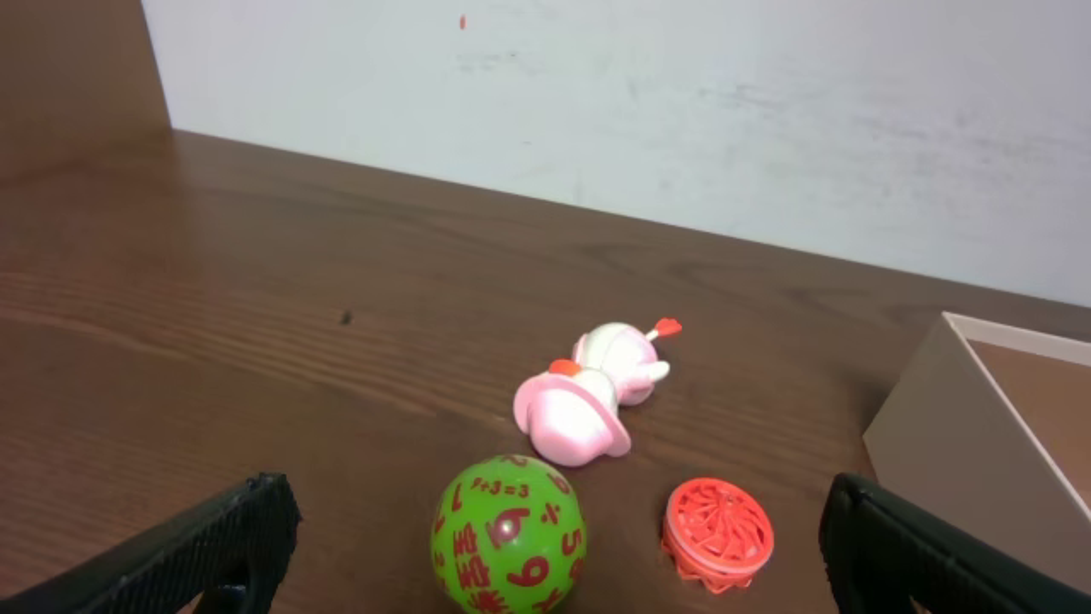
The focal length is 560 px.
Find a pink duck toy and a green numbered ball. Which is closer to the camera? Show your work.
Pink duck toy: at (570, 398), depth ≈ 29.5 cm
Green numbered ball: at (508, 529), depth ≈ 20.7 cm
Depths: 20.7 < 29.5
Closer: green numbered ball
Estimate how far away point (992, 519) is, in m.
0.237
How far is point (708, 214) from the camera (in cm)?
60.1
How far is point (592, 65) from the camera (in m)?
0.545
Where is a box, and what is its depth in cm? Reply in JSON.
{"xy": [979, 432], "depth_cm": 25.7}
